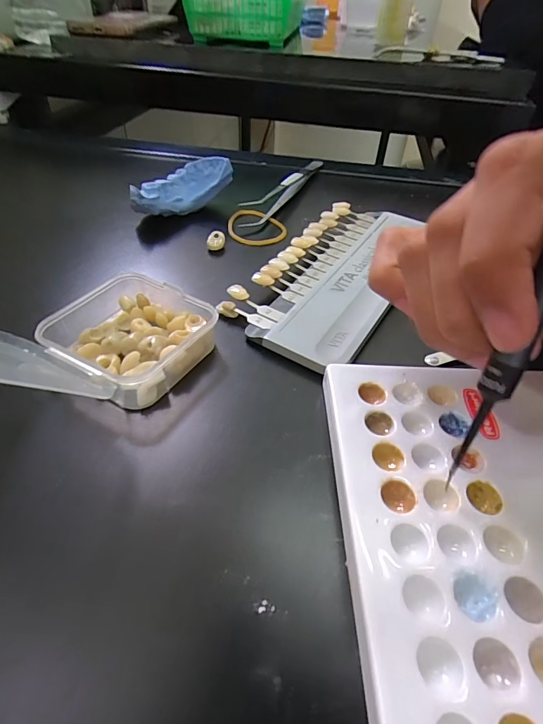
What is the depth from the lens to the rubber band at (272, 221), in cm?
26.7
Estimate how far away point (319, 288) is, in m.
0.211
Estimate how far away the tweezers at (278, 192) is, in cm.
30.2
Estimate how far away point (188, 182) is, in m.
0.251
